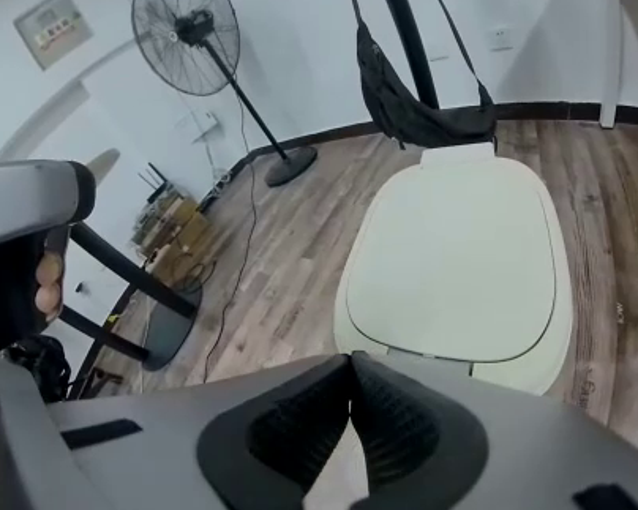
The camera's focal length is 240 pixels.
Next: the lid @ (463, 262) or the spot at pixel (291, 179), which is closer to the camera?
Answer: The lid @ (463, 262)
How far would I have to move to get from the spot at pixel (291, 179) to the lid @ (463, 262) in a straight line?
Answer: Roughly 1480mm
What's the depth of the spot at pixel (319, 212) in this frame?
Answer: Roughly 1160mm
